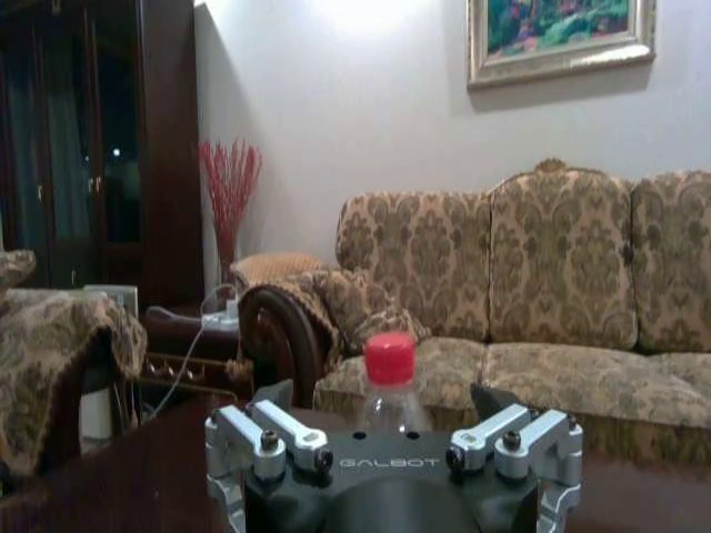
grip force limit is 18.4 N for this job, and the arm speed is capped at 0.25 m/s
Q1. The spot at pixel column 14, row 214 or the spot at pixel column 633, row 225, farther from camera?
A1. The spot at pixel column 14, row 214.

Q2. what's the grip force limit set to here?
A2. the grip force limit is 18.4 N.

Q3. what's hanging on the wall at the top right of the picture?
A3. it's a colourful painting in a wide, pale metallic frame.

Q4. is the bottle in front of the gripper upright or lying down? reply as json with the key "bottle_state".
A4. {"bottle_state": "upright"}

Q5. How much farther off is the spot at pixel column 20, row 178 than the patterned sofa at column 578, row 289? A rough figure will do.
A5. About 1.2 meters.

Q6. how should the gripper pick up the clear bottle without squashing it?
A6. close the jaws gently around the bottle just below its cap and lift it straight up.

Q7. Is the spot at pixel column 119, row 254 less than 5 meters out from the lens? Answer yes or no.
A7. Yes.

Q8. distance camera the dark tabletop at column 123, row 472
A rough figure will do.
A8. About 0.6 meters.

